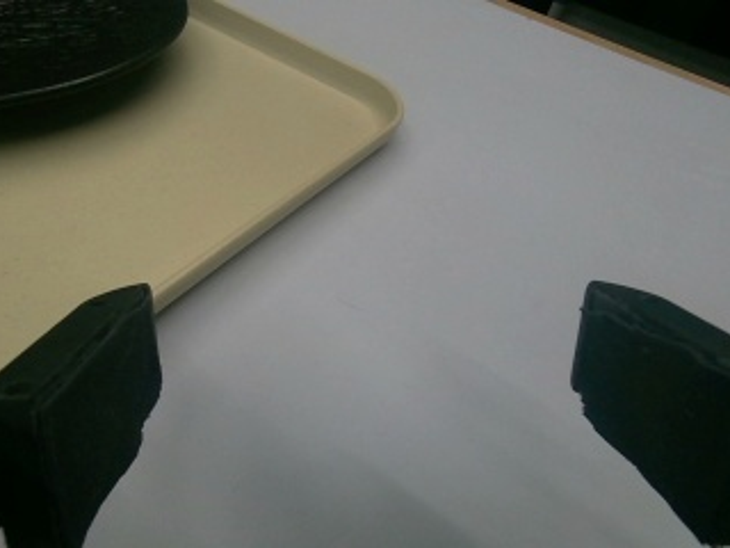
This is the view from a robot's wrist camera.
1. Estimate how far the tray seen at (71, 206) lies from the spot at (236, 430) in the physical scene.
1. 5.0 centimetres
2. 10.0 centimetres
2. 10.0 centimetres
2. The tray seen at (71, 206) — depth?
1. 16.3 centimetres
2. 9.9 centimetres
1. 16.3 centimetres
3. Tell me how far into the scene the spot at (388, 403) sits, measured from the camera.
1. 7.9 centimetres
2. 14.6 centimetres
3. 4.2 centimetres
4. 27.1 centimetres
2. 14.6 centimetres
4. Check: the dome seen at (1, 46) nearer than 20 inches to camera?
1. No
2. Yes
2. Yes
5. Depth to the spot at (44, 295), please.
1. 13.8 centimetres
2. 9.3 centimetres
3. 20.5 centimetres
1. 13.8 centimetres
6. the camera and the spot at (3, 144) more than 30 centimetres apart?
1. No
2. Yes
1. No
